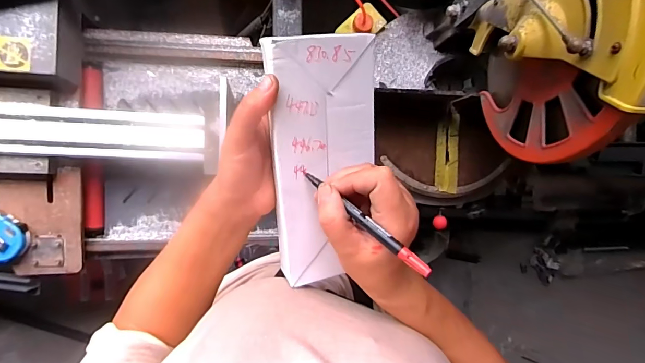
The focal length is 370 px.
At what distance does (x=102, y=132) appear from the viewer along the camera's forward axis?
0.626m

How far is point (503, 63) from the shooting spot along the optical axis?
0.612 metres

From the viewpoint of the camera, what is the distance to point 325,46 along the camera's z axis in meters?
0.301

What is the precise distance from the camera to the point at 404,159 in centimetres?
78.7

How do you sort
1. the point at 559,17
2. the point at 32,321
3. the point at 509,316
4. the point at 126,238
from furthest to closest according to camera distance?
the point at 509,316, the point at 32,321, the point at 126,238, the point at 559,17

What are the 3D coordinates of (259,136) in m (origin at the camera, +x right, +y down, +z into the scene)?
(-0.052, -0.037, 0.308)

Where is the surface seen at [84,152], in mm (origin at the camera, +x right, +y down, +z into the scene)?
(-401, -49, 632)

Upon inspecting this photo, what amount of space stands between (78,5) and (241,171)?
563 mm

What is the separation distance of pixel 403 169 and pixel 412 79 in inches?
7.22

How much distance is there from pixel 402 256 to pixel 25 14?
661mm

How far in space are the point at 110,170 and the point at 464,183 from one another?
70.7 cm

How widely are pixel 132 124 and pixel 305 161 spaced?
44.4 cm

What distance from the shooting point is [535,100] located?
0.529m

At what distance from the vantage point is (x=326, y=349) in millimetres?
302

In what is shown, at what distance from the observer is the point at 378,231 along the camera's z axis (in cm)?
28.2

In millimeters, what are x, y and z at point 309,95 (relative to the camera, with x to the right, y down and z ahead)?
(-11, -71, 309)

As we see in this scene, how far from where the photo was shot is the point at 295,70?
29.7 cm

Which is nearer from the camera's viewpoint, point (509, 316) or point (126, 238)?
point (126, 238)

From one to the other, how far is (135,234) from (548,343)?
1689mm

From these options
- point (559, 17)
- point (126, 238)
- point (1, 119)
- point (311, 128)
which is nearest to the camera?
point (311, 128)

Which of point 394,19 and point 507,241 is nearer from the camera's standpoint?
point 394,19

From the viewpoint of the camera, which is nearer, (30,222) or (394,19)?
(30,222)

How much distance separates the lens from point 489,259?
1.571m
